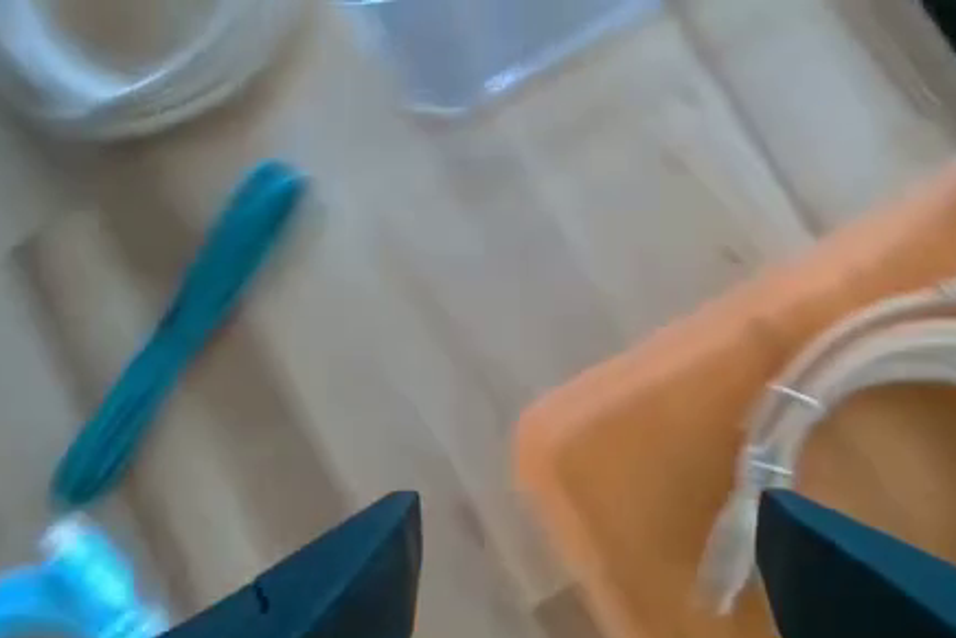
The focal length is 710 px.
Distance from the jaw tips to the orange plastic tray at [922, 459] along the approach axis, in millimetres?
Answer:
Still 165 millimetres.
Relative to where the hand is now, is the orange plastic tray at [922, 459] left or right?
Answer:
My answer: right.
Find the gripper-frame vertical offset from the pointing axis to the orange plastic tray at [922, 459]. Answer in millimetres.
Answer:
You'd move 69 millimetres down.
